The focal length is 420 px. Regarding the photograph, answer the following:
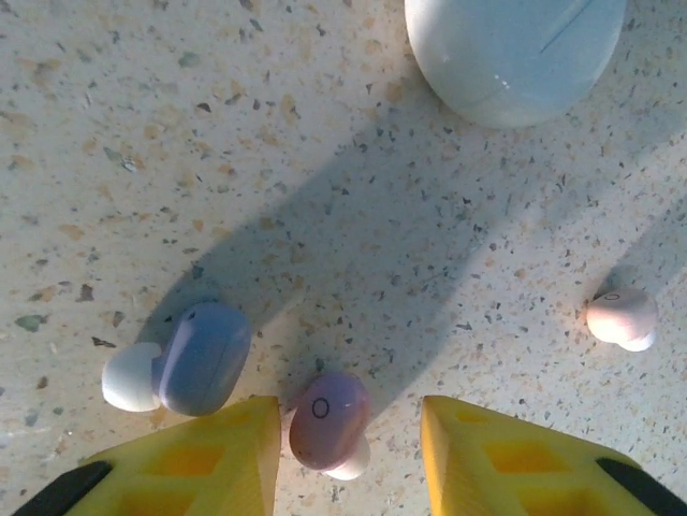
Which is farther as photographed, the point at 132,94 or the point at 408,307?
the point at 408,307

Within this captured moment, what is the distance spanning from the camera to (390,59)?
3.54 inches

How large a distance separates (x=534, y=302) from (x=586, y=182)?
0.125ft

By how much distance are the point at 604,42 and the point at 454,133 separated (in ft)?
0.11

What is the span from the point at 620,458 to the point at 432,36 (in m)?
0.08

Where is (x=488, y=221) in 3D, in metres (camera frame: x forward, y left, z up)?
(0.110, -0.038, 0.011)

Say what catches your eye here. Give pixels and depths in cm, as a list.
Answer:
- bench (354, 194): 9.3 cm
- pale pink earbud (622, 316): 12.3 cm
- white case (515, 55): 7.8 cm
- lavender earbud (202, 358): 7.5 cm

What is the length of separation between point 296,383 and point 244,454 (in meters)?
0.03

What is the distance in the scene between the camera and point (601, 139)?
0.12 m

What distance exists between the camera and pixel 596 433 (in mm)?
150

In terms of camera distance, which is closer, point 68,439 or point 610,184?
point 68,439

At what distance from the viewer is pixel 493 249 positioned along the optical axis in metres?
0.11

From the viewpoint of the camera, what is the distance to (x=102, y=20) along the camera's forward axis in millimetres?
69

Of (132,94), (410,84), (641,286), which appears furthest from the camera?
(641,286)

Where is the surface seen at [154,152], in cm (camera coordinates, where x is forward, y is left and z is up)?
(7.6, 3.5, 2.0)

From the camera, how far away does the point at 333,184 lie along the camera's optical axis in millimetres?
91

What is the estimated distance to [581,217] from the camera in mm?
124

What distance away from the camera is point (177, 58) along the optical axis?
74 millimetres
